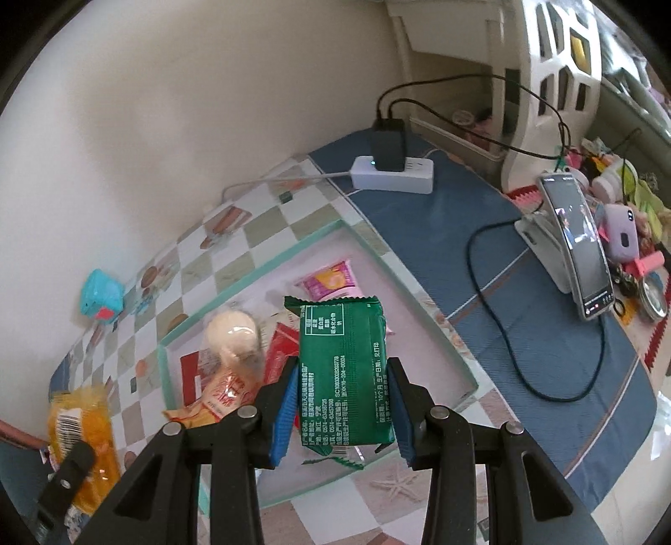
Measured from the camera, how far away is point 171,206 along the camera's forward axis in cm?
37.9

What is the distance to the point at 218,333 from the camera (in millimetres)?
243

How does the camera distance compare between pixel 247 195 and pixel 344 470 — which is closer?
pixel 344 470

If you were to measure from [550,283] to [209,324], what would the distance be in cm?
38.5

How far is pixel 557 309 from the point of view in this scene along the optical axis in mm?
205

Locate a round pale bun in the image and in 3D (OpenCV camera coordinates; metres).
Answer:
(233, 333), at (-0.107, 0.038, 0.243)

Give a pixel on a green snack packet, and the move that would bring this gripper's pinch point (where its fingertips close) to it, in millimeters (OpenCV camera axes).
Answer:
(341,369), offset (0, -4, -19)

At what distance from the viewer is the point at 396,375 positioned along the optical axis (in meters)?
0.101

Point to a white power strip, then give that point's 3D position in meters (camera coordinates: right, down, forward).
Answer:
(391, 178), at (0.070, -0.159, 0.319)

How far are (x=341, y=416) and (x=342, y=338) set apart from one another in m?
0.035

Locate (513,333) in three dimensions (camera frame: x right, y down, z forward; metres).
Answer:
(0.171, 0.037, 0.210)

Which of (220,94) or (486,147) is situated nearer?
(220,94)

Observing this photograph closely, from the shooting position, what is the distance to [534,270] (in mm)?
232

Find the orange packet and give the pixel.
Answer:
(102,447)

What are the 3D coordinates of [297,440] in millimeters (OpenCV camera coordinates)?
(-39, 136, 213)

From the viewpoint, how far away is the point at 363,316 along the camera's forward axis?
12.3cm

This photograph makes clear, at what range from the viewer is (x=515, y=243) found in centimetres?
25.4

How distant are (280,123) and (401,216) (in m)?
0.280

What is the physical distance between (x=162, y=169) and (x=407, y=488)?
54.4cm

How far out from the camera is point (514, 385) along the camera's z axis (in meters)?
0.188

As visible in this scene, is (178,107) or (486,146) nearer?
(178,107)

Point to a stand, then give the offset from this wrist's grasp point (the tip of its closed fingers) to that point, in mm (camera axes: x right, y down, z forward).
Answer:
(548, 253), offset (248, -87, 102)

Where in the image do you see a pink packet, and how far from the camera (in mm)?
(331,276), 246 mm
